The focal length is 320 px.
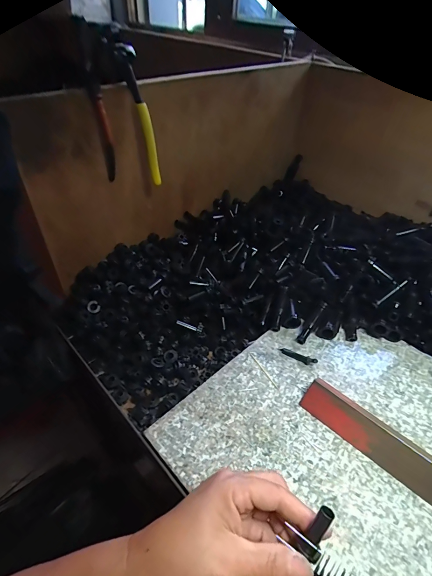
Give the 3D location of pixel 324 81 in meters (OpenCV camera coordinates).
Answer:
(0.221, -0.417, 0.656)

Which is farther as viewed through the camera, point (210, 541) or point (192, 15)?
point (192, 15)

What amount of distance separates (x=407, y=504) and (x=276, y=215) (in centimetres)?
45.7

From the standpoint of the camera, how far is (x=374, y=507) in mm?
318

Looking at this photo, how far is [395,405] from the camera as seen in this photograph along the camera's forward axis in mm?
400

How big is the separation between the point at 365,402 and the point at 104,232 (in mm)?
436

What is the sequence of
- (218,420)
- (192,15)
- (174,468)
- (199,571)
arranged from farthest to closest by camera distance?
(192,15) > (218,420) > (174,468) > (199,571)

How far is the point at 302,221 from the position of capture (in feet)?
2.00

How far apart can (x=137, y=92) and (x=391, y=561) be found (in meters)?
0.57

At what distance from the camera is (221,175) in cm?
61.9

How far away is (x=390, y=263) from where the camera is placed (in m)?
0.50

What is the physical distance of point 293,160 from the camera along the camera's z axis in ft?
2.50

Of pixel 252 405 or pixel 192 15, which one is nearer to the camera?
pixel 252 405

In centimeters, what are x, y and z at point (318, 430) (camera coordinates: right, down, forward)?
(11.8, 16.3, 37.2)

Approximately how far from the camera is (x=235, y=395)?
0.40 metres

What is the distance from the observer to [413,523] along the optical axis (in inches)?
12.20

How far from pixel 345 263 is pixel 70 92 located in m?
0.44

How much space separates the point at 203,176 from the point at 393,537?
0.55 m

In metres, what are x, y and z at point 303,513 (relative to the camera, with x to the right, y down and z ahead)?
(0.062, 0.159, 0.228)

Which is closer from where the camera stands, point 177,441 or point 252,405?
point 177,441

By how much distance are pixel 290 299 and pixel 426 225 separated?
321mm

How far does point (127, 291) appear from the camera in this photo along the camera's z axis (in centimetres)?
48.3

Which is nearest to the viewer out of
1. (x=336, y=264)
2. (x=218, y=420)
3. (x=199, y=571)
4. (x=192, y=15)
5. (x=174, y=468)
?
(x=199, y=571)
